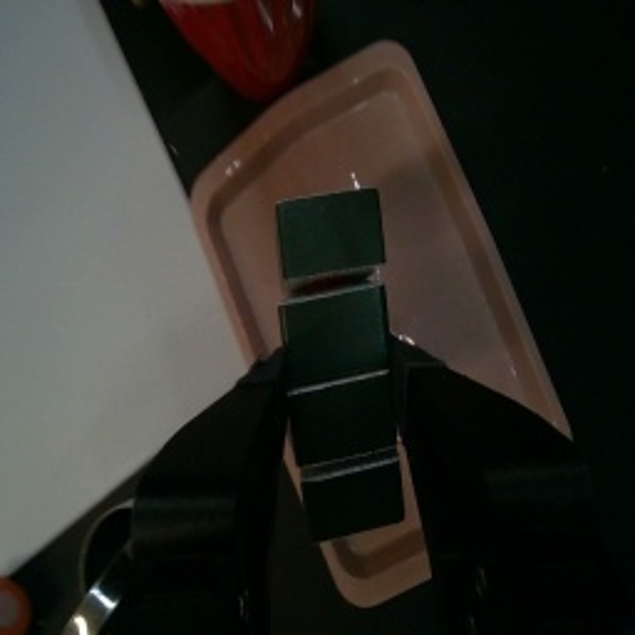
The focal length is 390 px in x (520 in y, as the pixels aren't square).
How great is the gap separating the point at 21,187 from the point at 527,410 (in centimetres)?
29.6

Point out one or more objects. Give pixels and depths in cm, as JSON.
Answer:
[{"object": "white cutting board", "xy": [88, 274], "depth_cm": 24.4}, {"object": "flat pink tray", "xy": [460, 249], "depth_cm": 23.3}]

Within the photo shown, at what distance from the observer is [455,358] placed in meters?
0.232

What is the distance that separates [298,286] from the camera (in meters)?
0.133

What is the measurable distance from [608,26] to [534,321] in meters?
0.141

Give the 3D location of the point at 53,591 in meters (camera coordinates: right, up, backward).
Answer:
(-0.167, -0.128, -0.241)

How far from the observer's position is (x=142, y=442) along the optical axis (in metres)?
0.242

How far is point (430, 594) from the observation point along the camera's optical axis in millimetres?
230

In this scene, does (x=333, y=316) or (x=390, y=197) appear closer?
(x=333, y=316)

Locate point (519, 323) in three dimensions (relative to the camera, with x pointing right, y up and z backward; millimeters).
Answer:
(114, -2, -221)

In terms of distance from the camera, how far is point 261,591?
98 mm

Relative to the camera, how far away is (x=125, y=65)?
244 mm

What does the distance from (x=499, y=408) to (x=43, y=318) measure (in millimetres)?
268

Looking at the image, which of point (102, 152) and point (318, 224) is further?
point (102, 152)

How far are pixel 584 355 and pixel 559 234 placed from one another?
0.185 ft

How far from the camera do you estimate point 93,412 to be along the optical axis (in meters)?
0.243

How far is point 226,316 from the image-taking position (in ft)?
0.790

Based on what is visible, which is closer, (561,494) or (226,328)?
(561,494)
